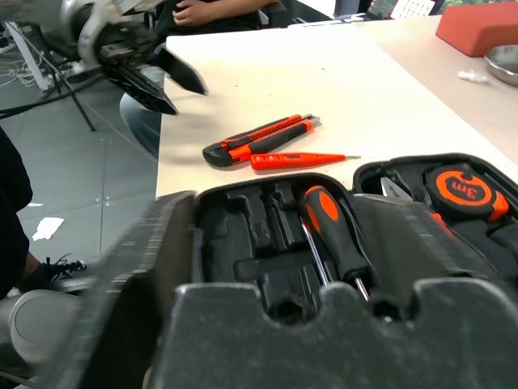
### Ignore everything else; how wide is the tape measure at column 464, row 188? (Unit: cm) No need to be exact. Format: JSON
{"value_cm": 6}

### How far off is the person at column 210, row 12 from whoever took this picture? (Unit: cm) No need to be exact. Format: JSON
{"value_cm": 93}

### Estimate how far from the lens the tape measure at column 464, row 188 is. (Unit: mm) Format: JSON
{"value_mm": 274}

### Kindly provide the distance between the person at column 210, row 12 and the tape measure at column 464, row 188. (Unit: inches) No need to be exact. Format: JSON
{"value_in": 35}

